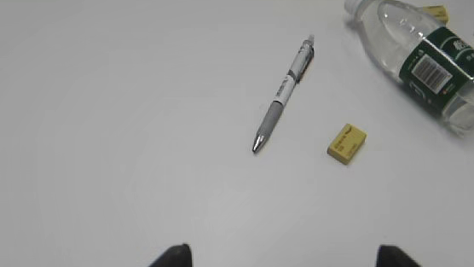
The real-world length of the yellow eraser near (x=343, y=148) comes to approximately 3 cm.
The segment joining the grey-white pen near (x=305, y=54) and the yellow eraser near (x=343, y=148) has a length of 11 cm.
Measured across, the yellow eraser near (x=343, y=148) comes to 2 cm.
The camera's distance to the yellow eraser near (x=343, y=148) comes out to 37 cm.
